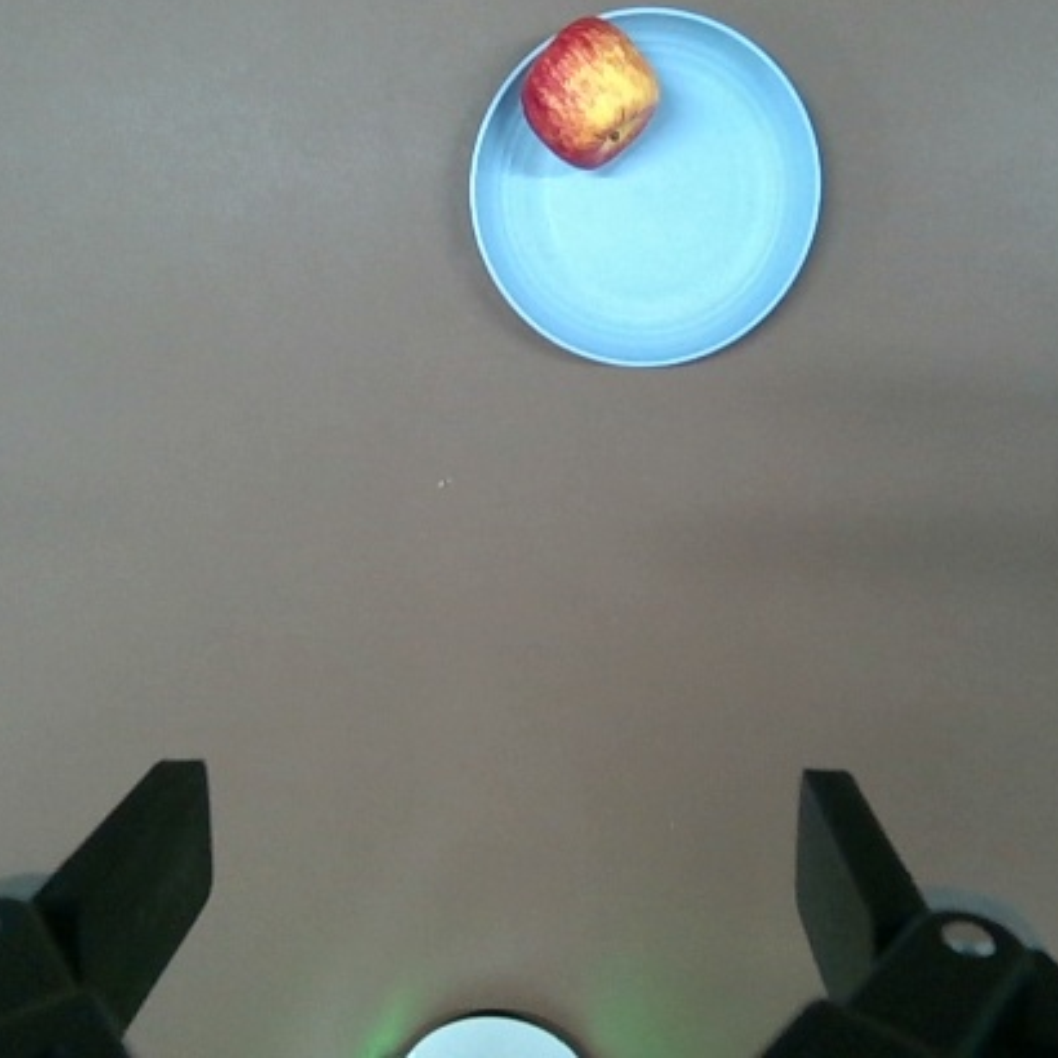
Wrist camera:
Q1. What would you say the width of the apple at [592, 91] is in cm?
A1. Approx. 6.8 centimeters

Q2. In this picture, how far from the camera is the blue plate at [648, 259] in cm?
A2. Approx. 59.5 centimeters

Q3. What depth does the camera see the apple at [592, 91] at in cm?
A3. Approx. 51.3 centimeters

